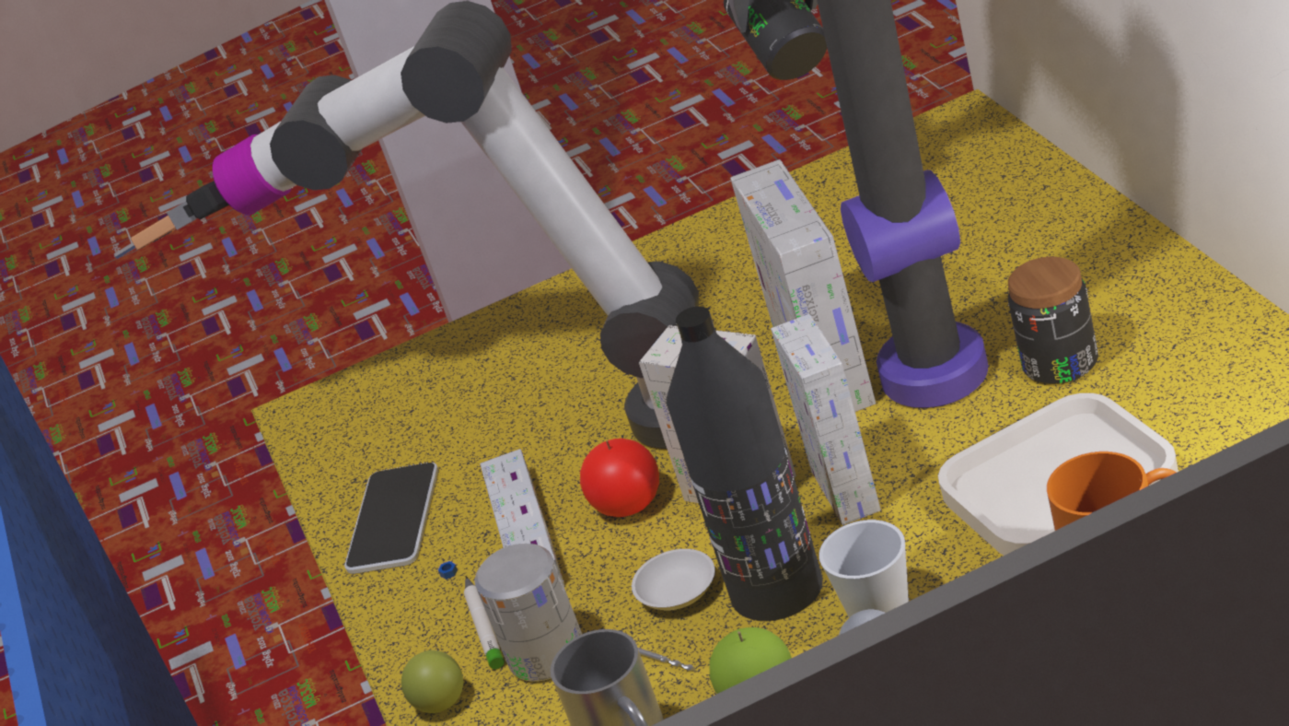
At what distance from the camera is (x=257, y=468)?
3559 millimetres

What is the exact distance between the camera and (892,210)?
6.673 ft

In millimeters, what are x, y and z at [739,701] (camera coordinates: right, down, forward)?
(55, 195, 1239)

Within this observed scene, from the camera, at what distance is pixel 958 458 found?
2036 millimetres

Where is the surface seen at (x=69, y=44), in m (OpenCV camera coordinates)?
(-1.304, -0.721, 4.881)

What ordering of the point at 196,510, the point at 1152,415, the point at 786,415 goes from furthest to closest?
the point at 196,510 > the point at 786,415 > the point at 1152,415

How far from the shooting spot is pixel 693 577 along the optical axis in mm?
2026

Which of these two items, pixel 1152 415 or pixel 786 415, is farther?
pixel 786 415

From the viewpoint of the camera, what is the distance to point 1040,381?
2123 millimetres

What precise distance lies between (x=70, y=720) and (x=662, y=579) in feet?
1.900

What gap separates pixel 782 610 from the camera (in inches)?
76.61

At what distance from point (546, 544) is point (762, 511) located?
0.279 metres

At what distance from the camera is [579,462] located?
222.9 centimetres

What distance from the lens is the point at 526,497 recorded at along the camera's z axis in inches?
84.50

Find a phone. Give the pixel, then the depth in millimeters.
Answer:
[392, 518], 2224 millimeters

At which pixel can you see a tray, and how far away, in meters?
[1025,462], 2.035 meters

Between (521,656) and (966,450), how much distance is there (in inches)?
18.29

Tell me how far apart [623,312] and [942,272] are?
0.314 metres

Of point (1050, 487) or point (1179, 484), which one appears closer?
point (1179, 484)
